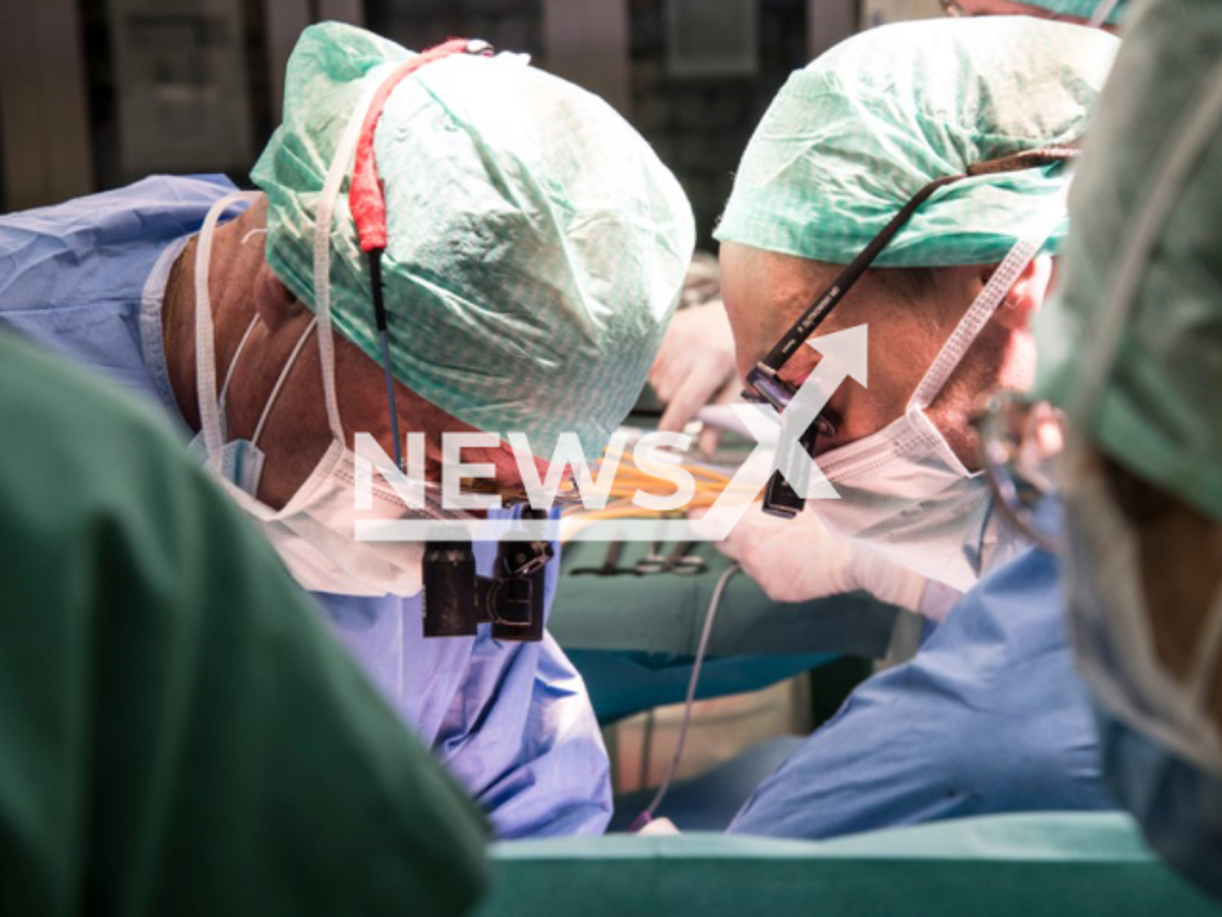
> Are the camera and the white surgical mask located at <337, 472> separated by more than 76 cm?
yes
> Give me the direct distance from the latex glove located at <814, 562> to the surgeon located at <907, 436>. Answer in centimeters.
41.2
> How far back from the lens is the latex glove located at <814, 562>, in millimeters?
1528
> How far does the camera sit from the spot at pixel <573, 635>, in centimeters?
150.9
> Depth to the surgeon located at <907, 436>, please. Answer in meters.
1.125
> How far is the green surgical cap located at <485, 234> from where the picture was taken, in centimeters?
106.9
